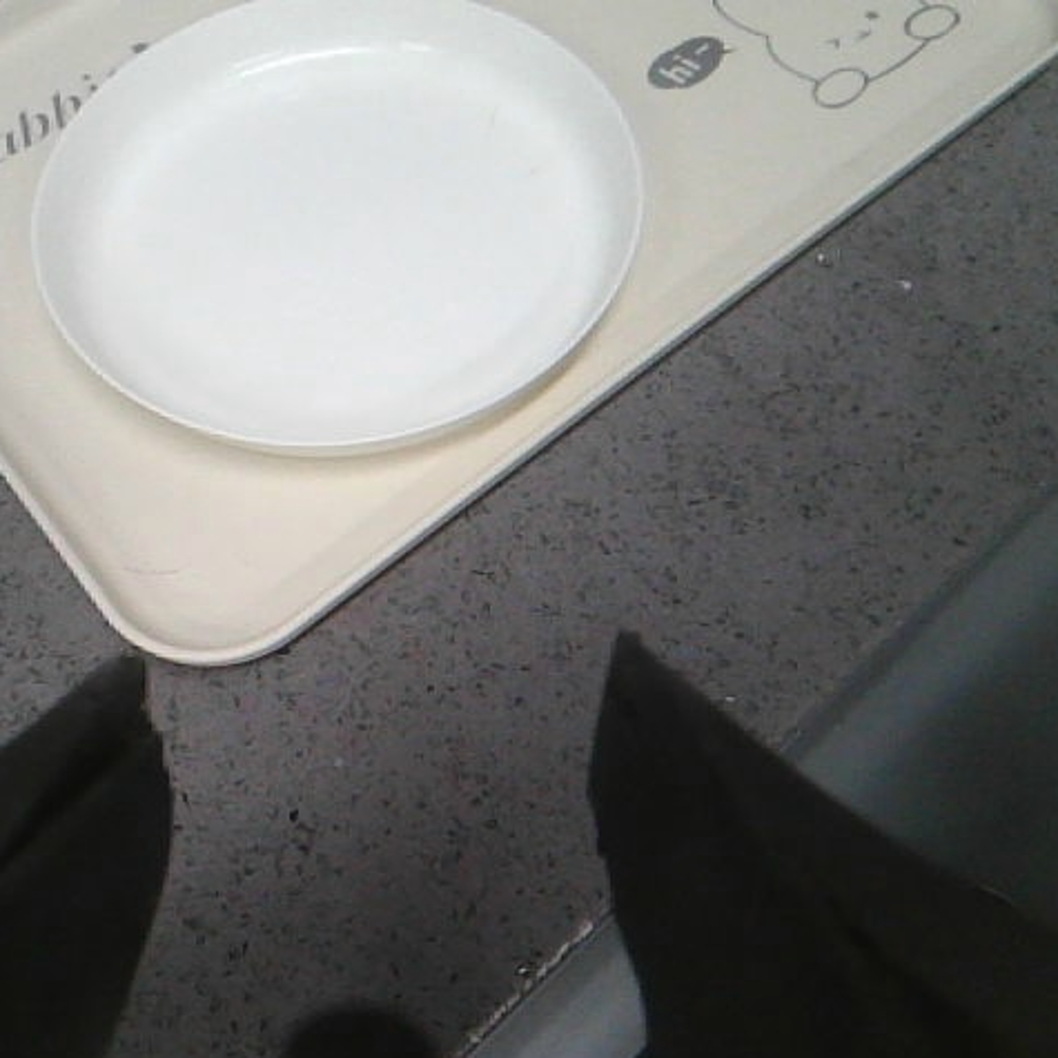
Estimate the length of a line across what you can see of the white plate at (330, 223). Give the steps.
True size ~ 18.1 cm
Edges: (34, 226), (638, 226)
Size in the image = 638 - 34 = 604 px
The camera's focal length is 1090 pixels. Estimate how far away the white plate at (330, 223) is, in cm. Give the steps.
Depth = focal length * true size / size in the image = 1090 * 18.1 / 604 = 32.7 cm
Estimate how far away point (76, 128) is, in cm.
35.0
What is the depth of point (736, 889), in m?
0.085
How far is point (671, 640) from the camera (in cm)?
27.4
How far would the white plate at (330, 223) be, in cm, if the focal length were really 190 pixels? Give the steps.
Depth = focal length * true size / size in the image = 190 * 18.1 / 604 = 5.7 cm
